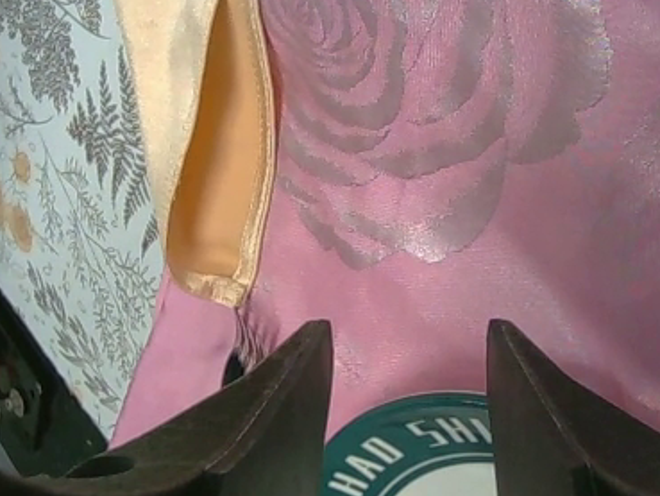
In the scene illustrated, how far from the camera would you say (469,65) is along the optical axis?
0.173 m

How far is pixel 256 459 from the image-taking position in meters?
0.082

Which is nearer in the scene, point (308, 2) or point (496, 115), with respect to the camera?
point (496, 115)

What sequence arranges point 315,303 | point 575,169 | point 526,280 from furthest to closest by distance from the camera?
point 315,303
point 526,280
point 575,169

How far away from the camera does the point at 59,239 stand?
0.403m

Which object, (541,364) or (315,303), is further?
(315,303)

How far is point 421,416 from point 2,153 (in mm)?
332

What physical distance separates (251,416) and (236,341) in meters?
0.204

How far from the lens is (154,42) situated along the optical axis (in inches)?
11.16

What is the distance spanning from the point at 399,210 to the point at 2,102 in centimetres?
30.1

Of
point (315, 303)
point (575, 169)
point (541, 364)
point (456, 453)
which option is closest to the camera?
point (541, 364)

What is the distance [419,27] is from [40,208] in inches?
11.69

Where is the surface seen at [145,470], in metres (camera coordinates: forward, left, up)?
(0.075, 0.019, -0.023)

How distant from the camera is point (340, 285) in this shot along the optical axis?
24.0 centimetres

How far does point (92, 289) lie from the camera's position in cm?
38.7

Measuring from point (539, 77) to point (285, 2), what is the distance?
8.8 cm

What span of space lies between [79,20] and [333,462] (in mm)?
238

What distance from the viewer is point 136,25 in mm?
291

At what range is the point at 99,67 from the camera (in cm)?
33.8

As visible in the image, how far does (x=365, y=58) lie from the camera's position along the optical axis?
7.82 inches

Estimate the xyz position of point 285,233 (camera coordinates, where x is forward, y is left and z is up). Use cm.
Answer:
(25.4, 1.5, 0.5)

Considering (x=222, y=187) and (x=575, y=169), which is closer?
(x=575, y=169)

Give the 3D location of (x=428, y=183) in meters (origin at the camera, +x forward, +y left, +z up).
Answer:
(0.200, -0.029, 0.018)
